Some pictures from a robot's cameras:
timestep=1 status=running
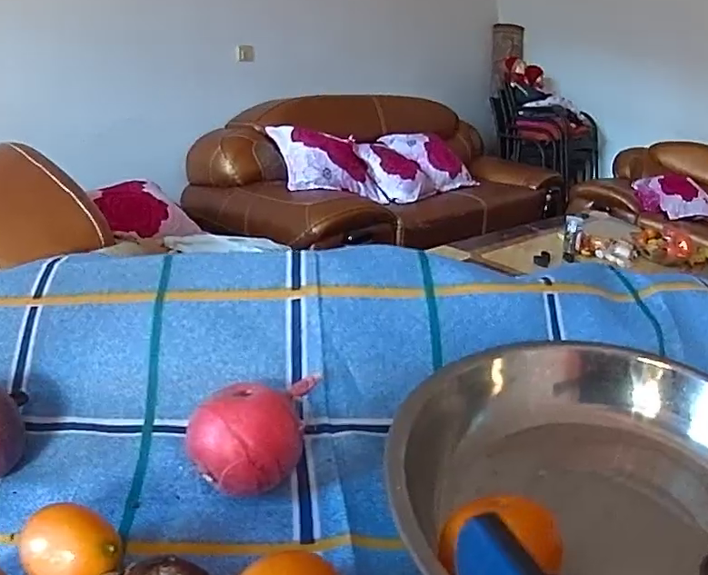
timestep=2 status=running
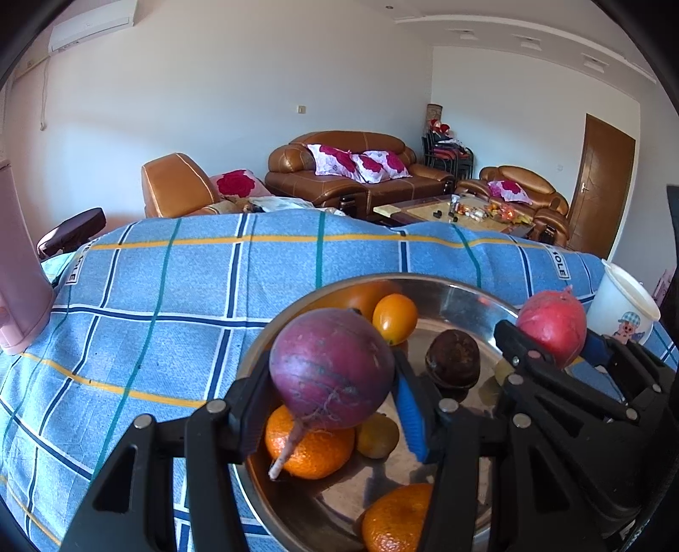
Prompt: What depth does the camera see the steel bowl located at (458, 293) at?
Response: 21 centimetres

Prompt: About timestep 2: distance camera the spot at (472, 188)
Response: 270 centimetres

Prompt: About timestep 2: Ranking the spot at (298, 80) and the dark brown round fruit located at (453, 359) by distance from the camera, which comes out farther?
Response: the spot at (298, 80)

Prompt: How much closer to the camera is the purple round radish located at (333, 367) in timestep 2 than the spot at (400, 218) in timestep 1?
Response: 226 centimetres

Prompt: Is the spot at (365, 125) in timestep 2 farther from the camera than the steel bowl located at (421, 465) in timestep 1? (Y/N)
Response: Y

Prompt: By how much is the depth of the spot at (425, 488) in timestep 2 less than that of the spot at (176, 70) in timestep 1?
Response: 236 centimetres

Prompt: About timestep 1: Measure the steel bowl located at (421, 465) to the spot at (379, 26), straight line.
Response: 354 centimetres

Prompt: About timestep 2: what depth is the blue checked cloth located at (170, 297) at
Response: 22 centimetres

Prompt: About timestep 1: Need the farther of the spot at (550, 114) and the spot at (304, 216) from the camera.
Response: the spot at (550, 114)

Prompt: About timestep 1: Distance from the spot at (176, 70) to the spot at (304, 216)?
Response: 107 centimetres

